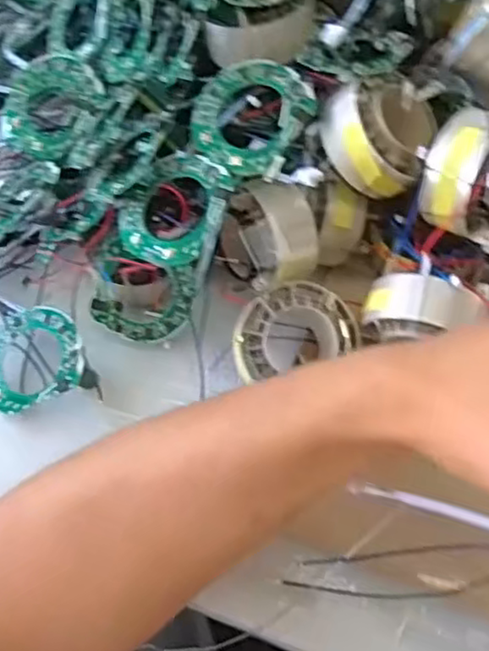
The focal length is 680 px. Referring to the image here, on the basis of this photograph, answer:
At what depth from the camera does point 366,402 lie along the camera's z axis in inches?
10.18

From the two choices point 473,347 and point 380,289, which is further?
point 380,289

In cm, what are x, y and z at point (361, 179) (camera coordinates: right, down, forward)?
(6.3, -7.9, 37.0)

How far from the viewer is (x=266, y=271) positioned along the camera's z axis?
0.386 m

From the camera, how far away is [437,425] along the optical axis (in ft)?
0.796

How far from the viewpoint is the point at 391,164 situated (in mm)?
360

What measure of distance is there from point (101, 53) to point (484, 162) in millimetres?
251

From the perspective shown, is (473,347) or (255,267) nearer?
(473,347)

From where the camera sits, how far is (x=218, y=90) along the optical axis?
0.384 meters

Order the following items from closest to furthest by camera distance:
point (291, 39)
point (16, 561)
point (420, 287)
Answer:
point (16, 561) → point (420, 287) → point (291, 39)

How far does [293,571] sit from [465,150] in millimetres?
234

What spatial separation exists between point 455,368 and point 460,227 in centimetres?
14.8

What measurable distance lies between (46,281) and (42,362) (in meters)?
0.053

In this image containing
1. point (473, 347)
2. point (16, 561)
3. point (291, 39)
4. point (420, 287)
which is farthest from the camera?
point (291, 39)

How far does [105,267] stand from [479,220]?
0.212 meters

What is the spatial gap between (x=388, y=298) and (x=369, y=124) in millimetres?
93

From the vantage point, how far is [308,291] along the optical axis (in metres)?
0.376

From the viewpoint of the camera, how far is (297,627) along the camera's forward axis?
34.9cm

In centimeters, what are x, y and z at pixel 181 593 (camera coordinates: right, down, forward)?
(-2.9, 12.1, 30.5)

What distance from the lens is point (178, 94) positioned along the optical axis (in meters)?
0.402

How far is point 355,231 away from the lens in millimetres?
404

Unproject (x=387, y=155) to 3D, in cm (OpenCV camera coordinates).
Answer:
(7.5, -8.9, 35.9)

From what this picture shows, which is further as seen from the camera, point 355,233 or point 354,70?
point 355,233
